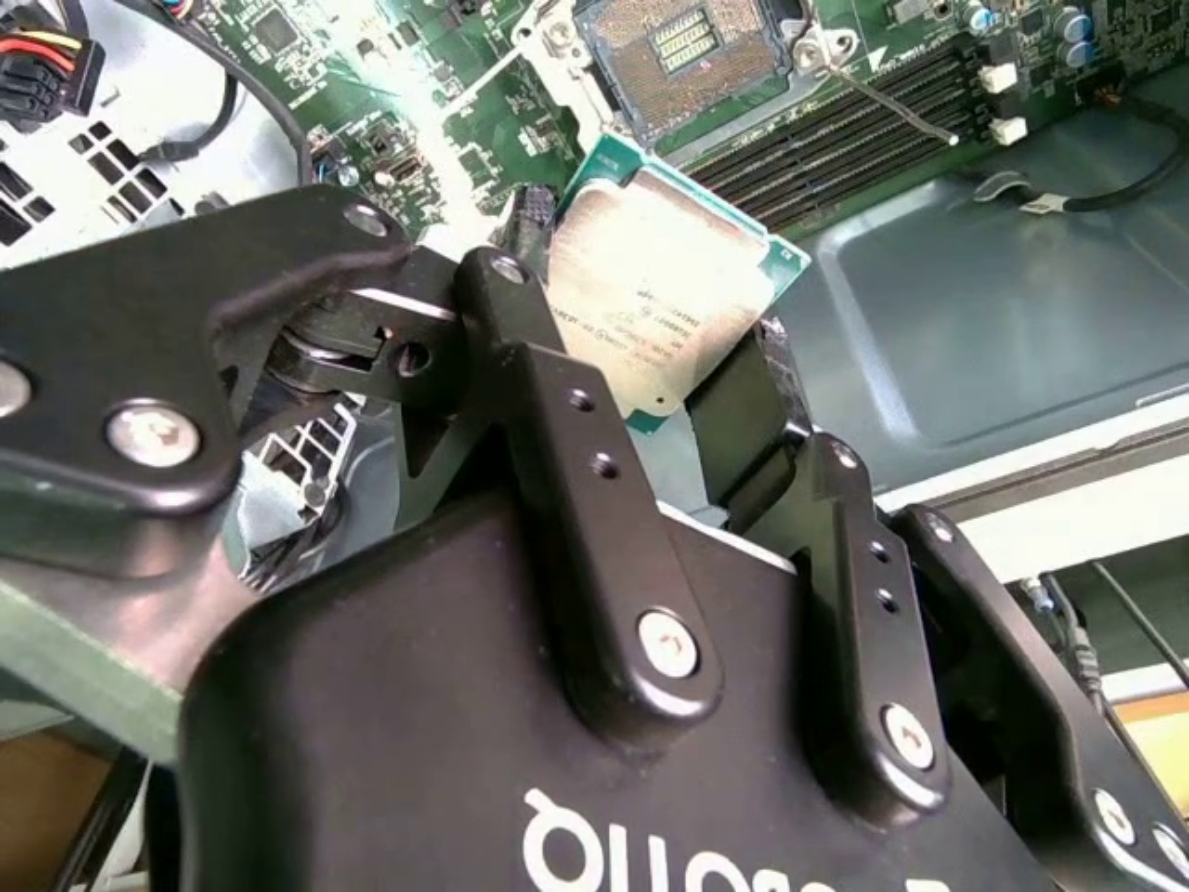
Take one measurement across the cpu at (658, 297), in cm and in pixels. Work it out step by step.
Actual size ≈ 4.5 cm
Edges: (556, 228), (733, 348)
Size in pixels = √((733 - 556)² + (348 - 228)²) = 214 px
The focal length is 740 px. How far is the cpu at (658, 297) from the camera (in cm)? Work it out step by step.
Depth = focal length × actual size / size in pixels = 740 × 4.5 / 214 = 15.6 cm
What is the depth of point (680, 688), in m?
0.06
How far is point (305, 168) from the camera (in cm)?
26.2
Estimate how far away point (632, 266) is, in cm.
14.2
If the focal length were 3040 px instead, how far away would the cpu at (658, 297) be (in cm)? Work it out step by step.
Depth = focal length × actual size / size in pixels = 3040 × 4.5 / 214 = 63.9 cm
